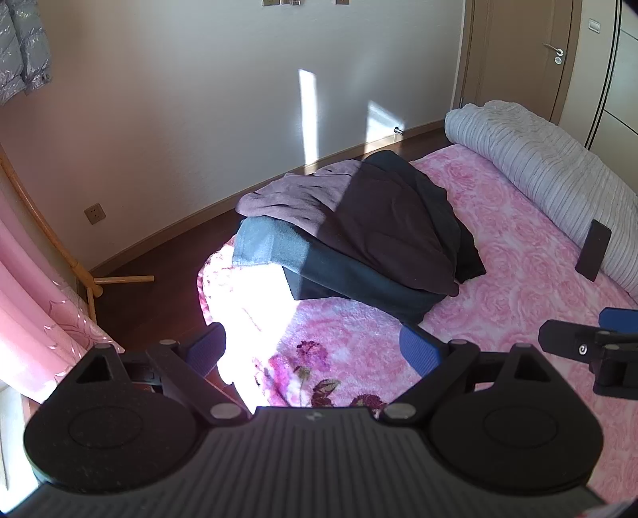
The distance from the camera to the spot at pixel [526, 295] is 500 mm.
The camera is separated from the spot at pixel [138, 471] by 38 mm.
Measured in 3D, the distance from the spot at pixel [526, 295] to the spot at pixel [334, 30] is 1278 mm.
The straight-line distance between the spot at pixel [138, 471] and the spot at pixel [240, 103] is 1299 mm.
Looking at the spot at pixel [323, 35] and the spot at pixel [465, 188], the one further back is the spot at pixel [323, 35].
